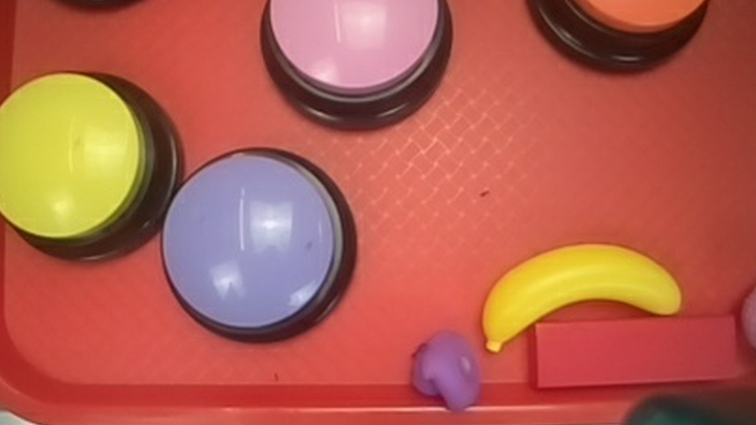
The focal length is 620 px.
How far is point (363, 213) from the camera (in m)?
0.28
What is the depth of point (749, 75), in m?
0.28
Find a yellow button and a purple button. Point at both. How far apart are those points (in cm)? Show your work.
Yellow button: pixel (60, 155), depth ≈ 24.1 cm
Purple button: pixel (256, 239), depth ≈ 23.9 cm
Offset in the image plane ≈ 8.7 cm
Depth offset = 24.1 - 23.9 = 0.2 cm
Total distance = √(offset in the image plane² + depth offset²) = √(8.7² + 0.2²) = 8.7 cm
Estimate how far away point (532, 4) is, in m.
0.28
